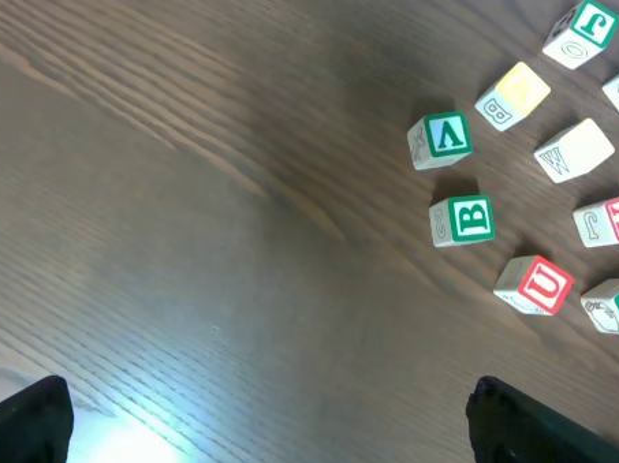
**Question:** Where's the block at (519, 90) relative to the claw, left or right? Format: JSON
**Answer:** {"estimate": "right"}

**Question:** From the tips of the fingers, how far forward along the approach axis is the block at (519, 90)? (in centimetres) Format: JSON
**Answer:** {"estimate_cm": 25.4}

